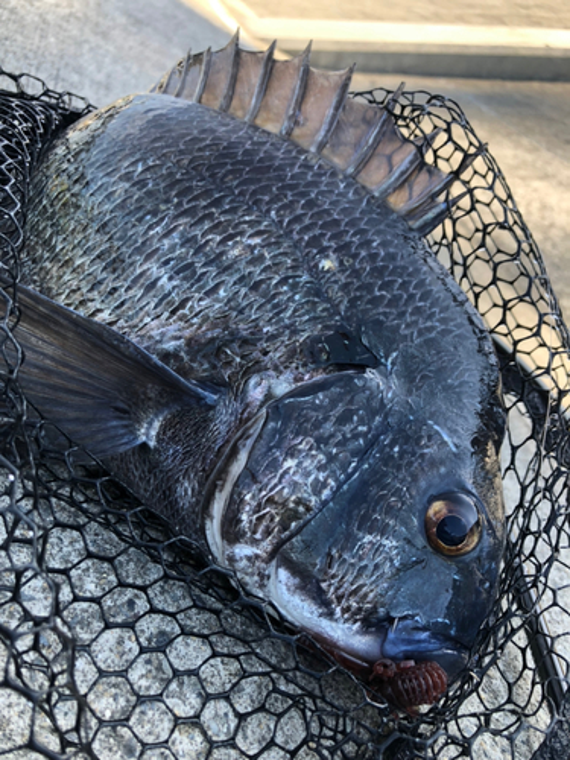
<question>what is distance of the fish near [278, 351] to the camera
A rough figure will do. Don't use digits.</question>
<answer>thirty-seven centimetres</answer>
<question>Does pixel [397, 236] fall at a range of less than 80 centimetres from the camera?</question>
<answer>yes</answer>
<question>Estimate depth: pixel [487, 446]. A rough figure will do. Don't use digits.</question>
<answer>thirty-six centimetres</answer>
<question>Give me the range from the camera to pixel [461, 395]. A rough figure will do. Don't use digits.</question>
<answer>thirty-six centimetres</answer>
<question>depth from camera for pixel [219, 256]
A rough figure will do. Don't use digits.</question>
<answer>thirty-nine centimetres</answer>
